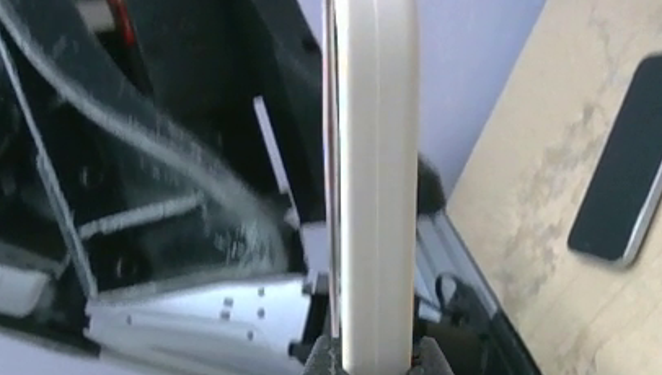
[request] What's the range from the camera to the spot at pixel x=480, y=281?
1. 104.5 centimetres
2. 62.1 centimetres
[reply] 2. 62.1 centimetres
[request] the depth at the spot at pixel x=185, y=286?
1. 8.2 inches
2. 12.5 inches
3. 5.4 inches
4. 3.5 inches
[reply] 1. 8.2 inches
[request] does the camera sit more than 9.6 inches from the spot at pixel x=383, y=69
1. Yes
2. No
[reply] 2. No
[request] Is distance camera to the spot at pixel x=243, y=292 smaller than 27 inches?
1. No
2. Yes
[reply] 2. Yes
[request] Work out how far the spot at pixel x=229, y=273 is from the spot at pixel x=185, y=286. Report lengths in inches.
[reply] 0.9 inches
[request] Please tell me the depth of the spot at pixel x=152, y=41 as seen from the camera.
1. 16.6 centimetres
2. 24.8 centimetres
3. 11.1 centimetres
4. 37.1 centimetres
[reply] 2. 24.8 centimetres
